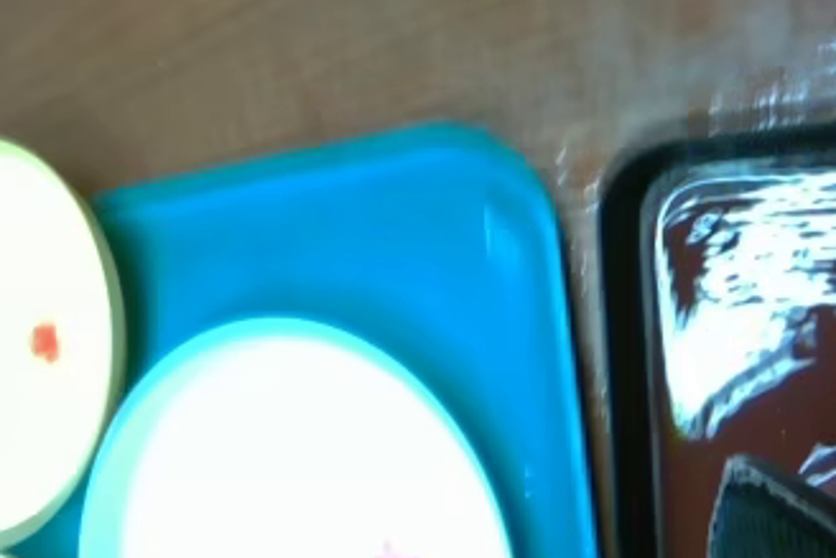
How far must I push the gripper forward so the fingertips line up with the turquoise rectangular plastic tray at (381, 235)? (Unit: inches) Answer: ~8.6 in
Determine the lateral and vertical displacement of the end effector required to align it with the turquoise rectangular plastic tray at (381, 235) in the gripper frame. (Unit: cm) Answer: 2.5 cm to the right, 7.8 cm down
